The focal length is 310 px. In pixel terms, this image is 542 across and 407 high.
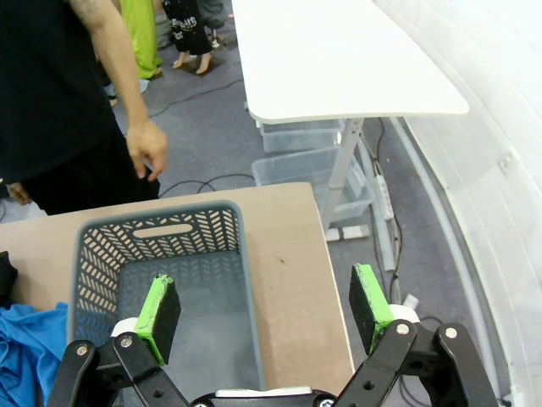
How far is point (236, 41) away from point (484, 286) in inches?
103.02

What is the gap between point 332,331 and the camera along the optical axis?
16.10 inches

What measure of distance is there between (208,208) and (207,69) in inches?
86.04

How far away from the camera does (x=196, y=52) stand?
208.1 centimetres

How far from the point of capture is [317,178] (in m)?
1.581

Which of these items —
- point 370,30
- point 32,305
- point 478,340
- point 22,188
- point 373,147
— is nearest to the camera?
point 32,305

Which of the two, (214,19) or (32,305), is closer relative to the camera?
(32,305)

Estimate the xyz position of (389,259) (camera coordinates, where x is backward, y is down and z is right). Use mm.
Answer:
(-1431, 237, 584)

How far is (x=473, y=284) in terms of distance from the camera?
4.294ft

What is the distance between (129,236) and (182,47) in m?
2.135

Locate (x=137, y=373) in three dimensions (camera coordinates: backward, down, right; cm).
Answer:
(-7.5, 4.7, -3.9)

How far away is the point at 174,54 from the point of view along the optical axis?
2.372 meters

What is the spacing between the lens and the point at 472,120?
1.213 metres

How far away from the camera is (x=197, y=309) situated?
0.425 m

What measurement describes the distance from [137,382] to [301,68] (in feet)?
2.600

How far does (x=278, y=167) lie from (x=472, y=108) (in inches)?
40.24

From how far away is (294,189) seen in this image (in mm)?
532

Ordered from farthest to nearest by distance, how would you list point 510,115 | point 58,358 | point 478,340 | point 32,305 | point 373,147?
point 373,147, point 478,340, point 510,115, point 32,305, point 58,358

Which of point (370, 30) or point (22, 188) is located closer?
point (22, 188)

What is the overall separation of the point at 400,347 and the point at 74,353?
0.103m

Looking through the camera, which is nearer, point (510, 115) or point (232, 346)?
point (232, 346)

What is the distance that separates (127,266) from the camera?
0.454m

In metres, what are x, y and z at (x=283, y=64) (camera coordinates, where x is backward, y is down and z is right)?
(-0.744, -0.383, 0.032)
